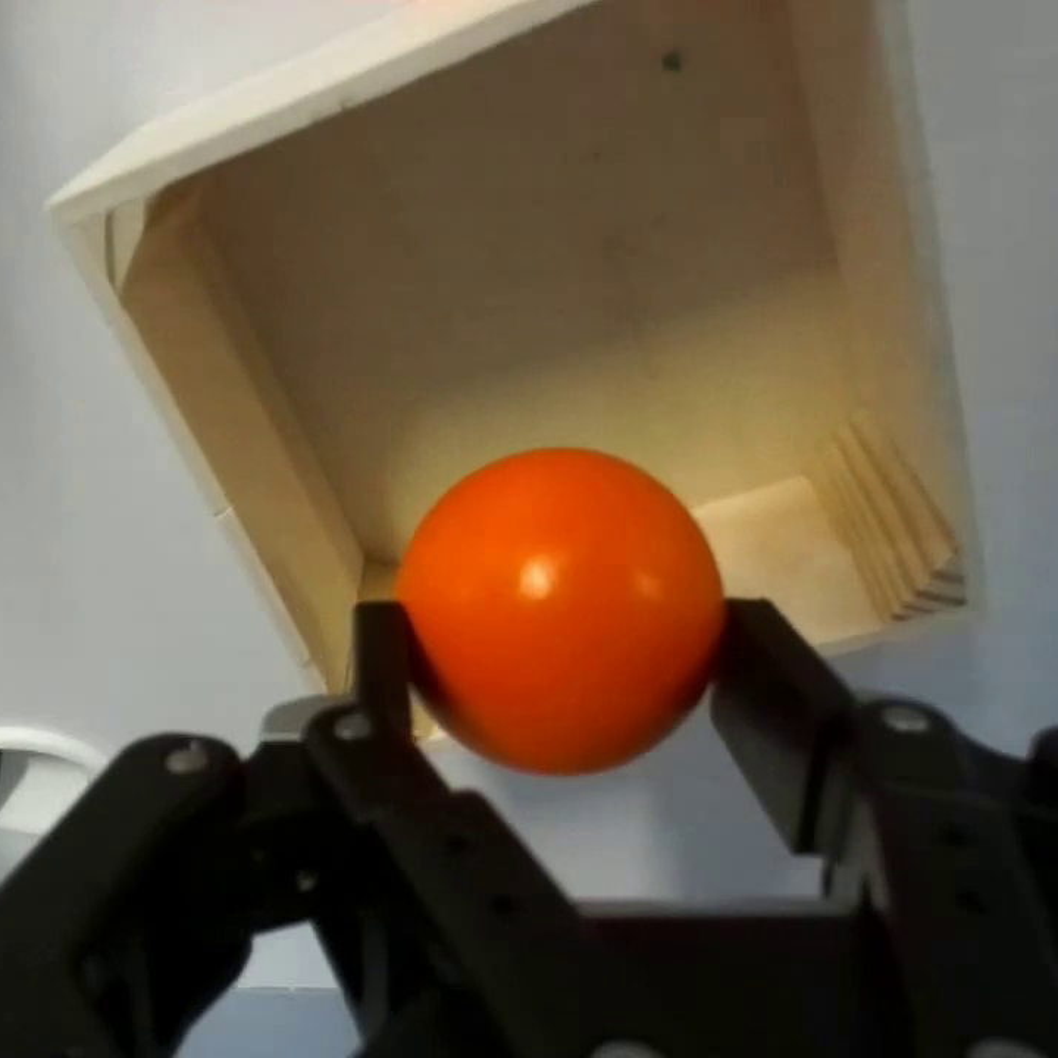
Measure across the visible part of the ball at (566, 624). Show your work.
True span ≈ 4.9 cm
Opposite edges: (526, 451), (600, 771)
Apparent span = √((600 - 526)² + (771 - 451)²) = 328 px
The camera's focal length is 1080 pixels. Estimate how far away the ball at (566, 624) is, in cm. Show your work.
Distance from the camera = focal length · true span / apparent span = 1080 · 4.9 / 328 = 16.1 cm
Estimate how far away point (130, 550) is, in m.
0.283
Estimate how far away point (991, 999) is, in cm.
7.5
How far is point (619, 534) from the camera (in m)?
0.154
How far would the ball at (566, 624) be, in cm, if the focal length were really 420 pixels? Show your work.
Distance from the camera = focal length · true span / apparent span = 420 · 4.9 / 328 = 6.3 cm
